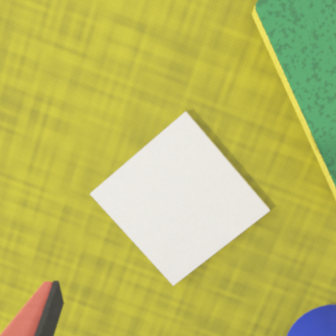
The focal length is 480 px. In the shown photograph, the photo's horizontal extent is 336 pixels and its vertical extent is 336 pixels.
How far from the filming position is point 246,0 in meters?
0.220

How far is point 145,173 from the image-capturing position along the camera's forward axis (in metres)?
0.240

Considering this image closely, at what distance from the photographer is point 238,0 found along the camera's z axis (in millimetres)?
220

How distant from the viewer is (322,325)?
22.8cm

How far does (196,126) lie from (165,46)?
40 millimetres

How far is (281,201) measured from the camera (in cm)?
23.8

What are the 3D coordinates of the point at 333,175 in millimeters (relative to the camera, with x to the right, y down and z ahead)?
(70, 3, 199)

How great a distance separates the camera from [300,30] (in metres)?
0.189

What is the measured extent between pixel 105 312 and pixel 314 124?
0.493ft

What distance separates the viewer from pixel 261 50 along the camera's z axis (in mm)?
224

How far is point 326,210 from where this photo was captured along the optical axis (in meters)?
0.236

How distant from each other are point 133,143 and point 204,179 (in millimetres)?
40

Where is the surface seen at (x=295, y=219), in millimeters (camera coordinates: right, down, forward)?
(64, 26, 239)

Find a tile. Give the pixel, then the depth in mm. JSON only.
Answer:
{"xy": [179, 199], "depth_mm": 240}
